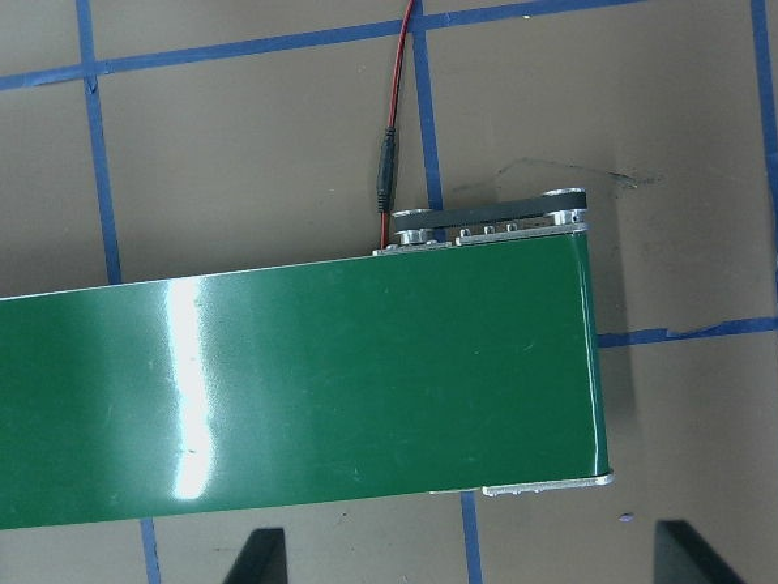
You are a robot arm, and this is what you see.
The depth at the belt is 15 inches.
Relative to the jaws, the side-to-side position of the belt is 3 inches to the left.
